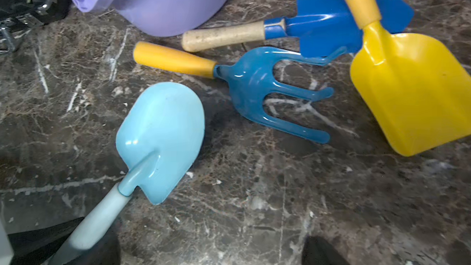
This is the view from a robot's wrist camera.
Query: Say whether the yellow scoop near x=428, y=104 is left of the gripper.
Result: no
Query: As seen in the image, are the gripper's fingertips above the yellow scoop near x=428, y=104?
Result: No.
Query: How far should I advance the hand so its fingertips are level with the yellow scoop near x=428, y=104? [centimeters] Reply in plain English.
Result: Moving straight along its axis, the tool tip reaches the level of the yellow scoop near x=428, y=104 after 10.3 centimeters.
